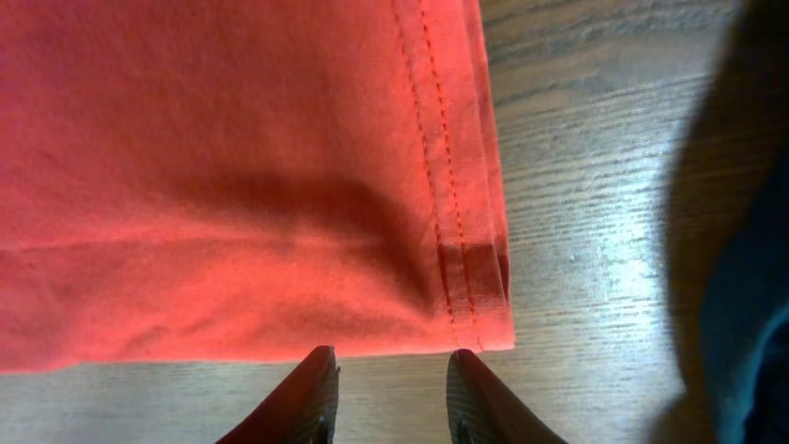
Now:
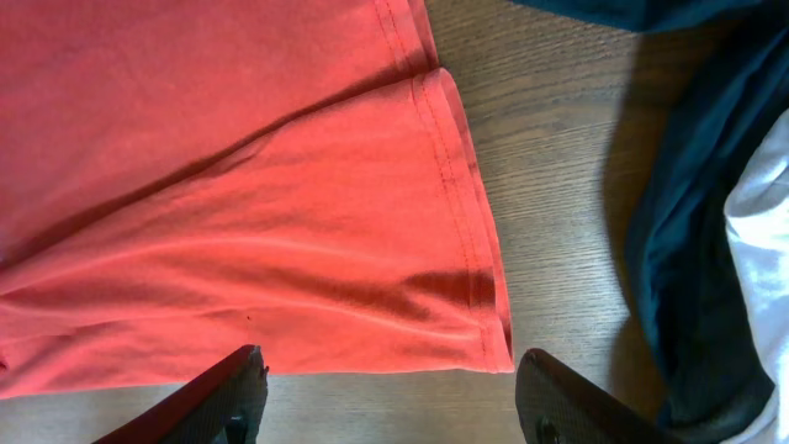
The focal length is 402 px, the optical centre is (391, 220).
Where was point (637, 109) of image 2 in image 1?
[766, 46]
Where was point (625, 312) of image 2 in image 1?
[677, 388]
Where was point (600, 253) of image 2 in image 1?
[649, 305]
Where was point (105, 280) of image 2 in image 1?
out of view
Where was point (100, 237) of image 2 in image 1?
out of view
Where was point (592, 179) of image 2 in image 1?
[651, 186]
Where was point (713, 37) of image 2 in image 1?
out of view
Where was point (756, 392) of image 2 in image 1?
out of view
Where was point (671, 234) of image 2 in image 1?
out of view
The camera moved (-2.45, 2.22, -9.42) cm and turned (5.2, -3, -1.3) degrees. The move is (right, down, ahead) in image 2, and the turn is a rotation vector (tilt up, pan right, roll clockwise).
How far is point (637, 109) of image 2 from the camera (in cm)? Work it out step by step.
In image 1: (766, 46)
Lens distortion: small
Corrected for the turn = (766, 46) rotated by (-5.2, 3, 1.3) degrees = (797, 89)
Parallax in x = 797 - 637 = 160 px
Pixels from centre = 797 - 391 = 406 px
Depth = (focal length × move right - pixels from centre × move ahead) / parallax = (402 × (-2.45) - 406 × (-9.42)) / 160 = (-984.9 - (-3824.52)) / 160 = 2839.62 / 160 = 17.7 cm
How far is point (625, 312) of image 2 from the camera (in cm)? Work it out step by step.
In image 1: (677, 388)
Lens distortion: small
Corrected for the turn = (677, 388) rotated by (-5.2, 3, 1.3) degrees = (720, 448)
Parallax in y = 448 - 312 = 136 px
Pixels from centre = 448 - 220 = 228 px
Depth = (focal length × move down - pixels from centre × move ahead) / parallax = (402 × 2.22 - 228 × (-9.42)) / 136 = (892.44 - (-2147.76)) / 136 = 3040.2 / 136 = 22.4 cm
